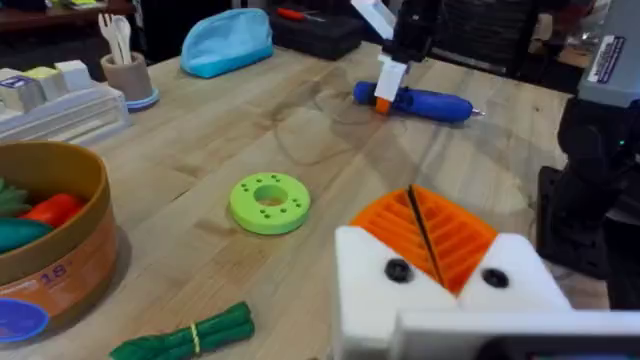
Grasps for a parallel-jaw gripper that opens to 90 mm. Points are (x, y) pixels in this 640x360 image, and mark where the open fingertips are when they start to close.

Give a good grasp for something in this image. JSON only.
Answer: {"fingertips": [[266, 202], [284, 246]]}

